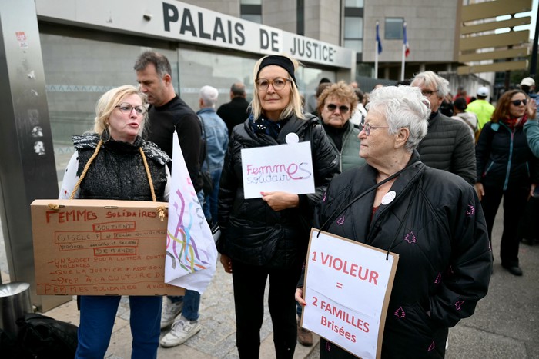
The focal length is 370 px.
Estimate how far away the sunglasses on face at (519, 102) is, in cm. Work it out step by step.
Edges: (511, 102), (526, 102)
Actual size ≈ 16.7 cm
Size in the image = 526 − 511 = 15 px
Distance from the camera = focal length × actual size / size in the image = 370 × 16.7 / 15 = 411.9 cm
